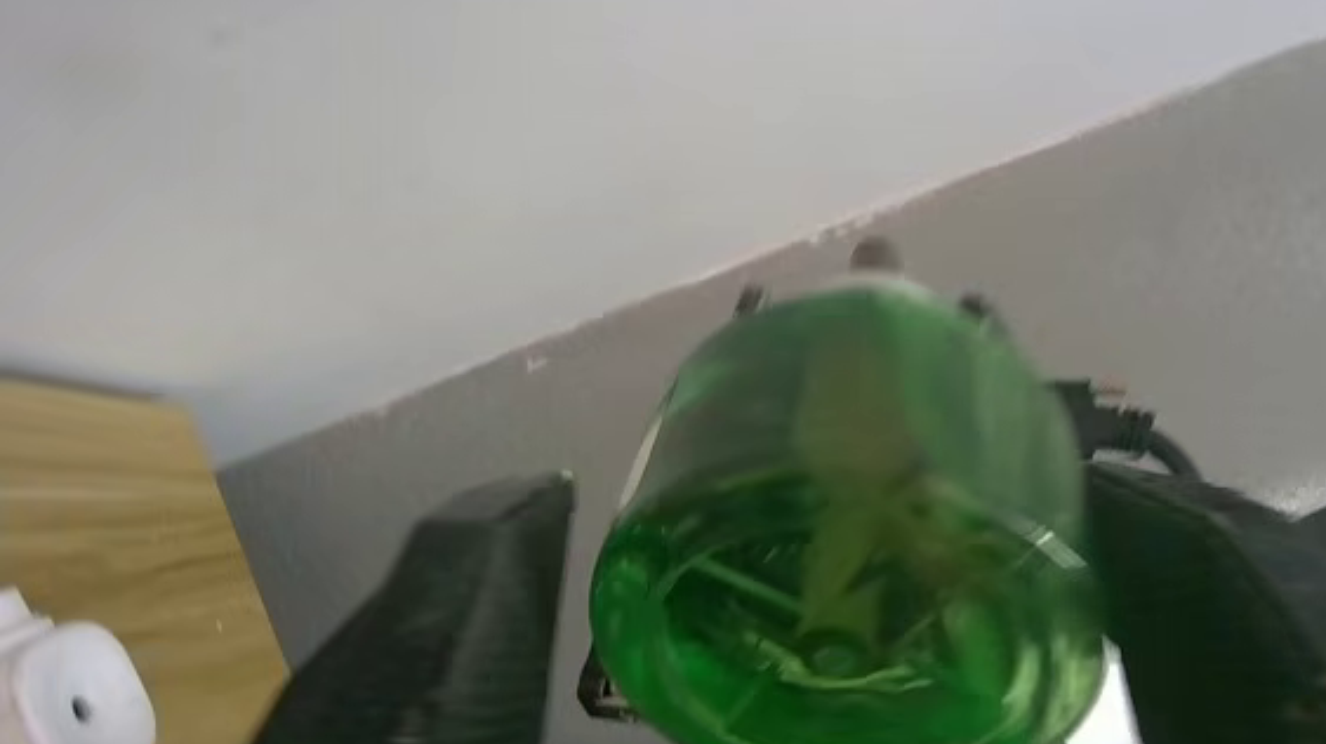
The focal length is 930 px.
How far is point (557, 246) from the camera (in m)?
0.532
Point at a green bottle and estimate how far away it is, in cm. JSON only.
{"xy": [844, 601], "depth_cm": 8.0}
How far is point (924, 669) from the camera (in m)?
0.083
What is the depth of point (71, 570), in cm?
36.8
